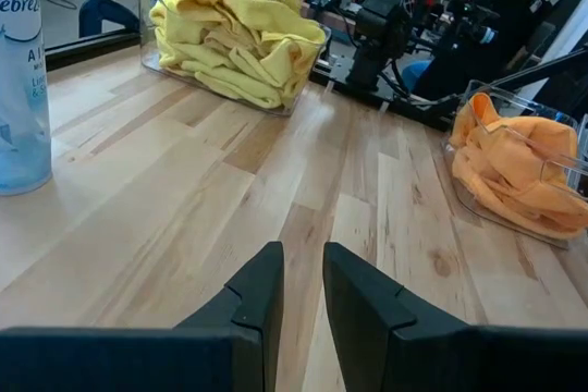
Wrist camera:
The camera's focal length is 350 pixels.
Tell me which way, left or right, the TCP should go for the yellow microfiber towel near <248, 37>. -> left
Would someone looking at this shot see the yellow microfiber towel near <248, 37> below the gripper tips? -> No.
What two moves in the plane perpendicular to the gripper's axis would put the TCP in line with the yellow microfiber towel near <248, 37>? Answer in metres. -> You'd move 0.045 metres left and 0.097 metres up.
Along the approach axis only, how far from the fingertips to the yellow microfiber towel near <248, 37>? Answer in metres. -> 0.403 metres from the fingertips.
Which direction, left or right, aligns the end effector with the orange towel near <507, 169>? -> Easy: right.
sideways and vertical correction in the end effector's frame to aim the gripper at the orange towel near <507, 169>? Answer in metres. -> You'd move 0.264 metres right and 0.052 metres down.
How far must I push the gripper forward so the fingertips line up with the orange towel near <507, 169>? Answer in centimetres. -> Something like 30.4 centimetres.
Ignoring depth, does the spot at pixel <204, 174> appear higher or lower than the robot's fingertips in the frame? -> The spot at pixel <204, 174> is higher in the frame.
